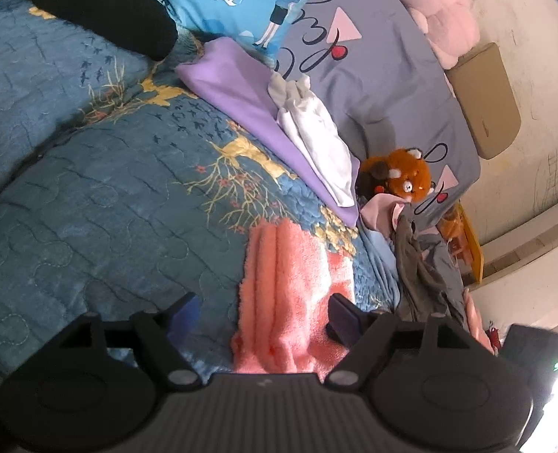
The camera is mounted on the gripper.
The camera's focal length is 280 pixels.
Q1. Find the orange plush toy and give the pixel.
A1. 405,173

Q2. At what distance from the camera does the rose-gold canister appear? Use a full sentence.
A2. This photo doesn't show any rose-gold canister.

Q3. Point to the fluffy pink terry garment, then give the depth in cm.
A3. 288,284, 23.6 cm

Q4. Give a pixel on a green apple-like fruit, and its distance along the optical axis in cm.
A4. I don't see a green apple-like fruit.

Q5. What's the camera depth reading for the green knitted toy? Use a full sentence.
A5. This photo doesn't show any green knitted toy.

